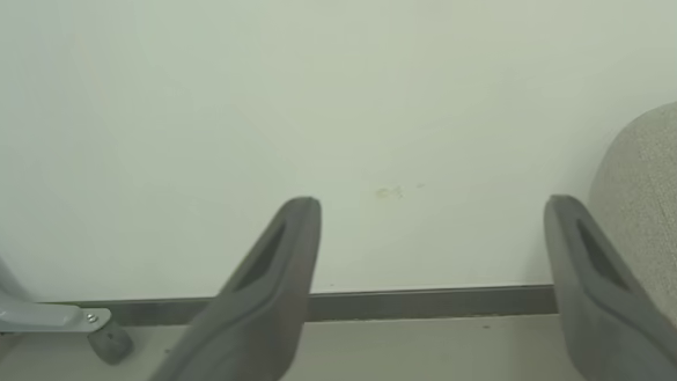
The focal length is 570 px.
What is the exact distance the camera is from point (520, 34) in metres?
0.544

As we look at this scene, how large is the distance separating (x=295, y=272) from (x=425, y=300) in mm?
688

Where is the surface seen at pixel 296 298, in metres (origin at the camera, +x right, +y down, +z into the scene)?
(-0.007, 0.018, 0.097)

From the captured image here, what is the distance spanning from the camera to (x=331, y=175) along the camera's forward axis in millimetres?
698

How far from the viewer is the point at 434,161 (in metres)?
0.649

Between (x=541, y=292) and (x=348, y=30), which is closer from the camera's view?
(x=348, y=30)

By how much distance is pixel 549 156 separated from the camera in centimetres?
60.4

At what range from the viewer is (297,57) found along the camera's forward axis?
2.062 feet

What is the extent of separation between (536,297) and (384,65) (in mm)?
356

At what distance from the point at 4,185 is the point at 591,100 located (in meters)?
0.767

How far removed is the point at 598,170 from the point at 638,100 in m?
0.083

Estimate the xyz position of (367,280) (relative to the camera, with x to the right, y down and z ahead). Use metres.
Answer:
(0.040, 0.122, 0.776)

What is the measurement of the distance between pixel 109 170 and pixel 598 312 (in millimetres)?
780

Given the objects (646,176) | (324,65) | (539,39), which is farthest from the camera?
(324,65)

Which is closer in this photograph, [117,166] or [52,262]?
[117,166]

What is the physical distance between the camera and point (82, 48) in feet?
2.297

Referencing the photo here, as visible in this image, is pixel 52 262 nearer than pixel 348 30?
No

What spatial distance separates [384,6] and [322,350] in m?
0.457

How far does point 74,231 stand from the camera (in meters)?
0.865

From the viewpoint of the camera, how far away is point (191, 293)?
87.0 cm

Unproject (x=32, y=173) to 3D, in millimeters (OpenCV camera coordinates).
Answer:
(-391, -22, 824)

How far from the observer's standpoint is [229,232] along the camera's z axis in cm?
79.1

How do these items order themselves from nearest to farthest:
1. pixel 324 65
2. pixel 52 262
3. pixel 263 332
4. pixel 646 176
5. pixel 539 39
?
1. pixel 263 332
2. pixel 646 176
3. pixel 539 39
4. pixel 324 65
5. pixel 52 262
